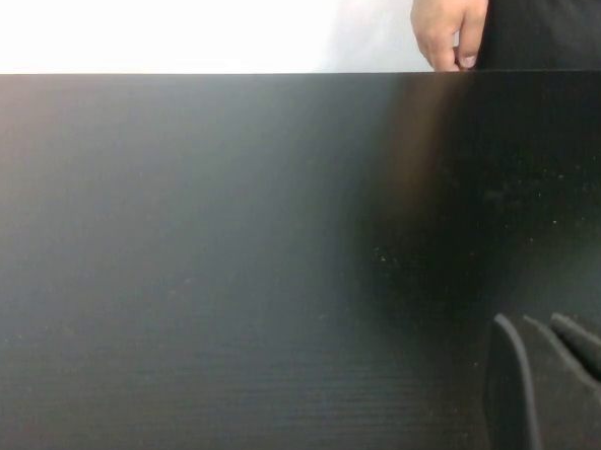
how far away is the spot at pixel <176, 424> from the camera in this shot
A) 29.0cm B) 14.4cm

A

Looking at this photo, what's the depth of the spot at pixel <223, 32>?
A) 35.5cm B) 64.5cm

B

Which lies at the greater depth: the spot at pixel <438, 111> or the spot at pixel <340, 205>?
A) the spot at pixel <438, 111> B) the spot at pixel <340, 205>

A

Quick one: depth of the spot at pixel <436, 35>?
A) 27.0cm B) 116.5cm C) 56.1cm D) 242.2cm

C

